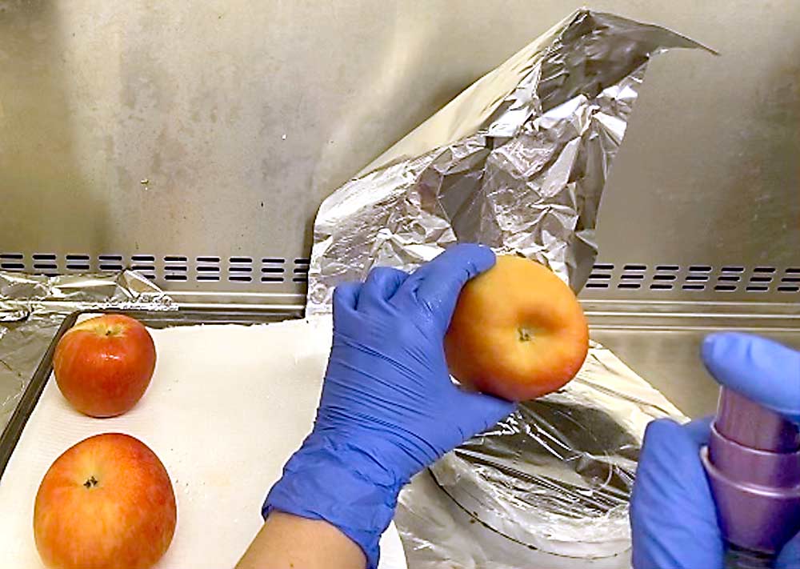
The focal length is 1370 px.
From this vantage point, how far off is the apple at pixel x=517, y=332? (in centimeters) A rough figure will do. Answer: The distance between the lens and the apple at pixel x=517, y=332 is 74 centimeters.
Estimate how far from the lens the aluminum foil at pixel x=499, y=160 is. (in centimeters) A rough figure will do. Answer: From the lens, the aluminum foil at pixel x=499, y=160 is about 90 centimeters away.
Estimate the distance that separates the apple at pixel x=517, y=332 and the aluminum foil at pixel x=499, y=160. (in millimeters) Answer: The Euclidean distance from the apple at pixel x=517, y=332 to the aluminum foil at pixel x=499, y=160 measures 189 millimeters.
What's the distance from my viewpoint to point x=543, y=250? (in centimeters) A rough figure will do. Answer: Point x=543, y=250 appears at a camera distance of 93 centimeters.
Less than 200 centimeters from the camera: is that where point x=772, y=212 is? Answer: Yep
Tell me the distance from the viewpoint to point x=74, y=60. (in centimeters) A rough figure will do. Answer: The distance between the lens and point x=74, y=60 is 90 centimeters.
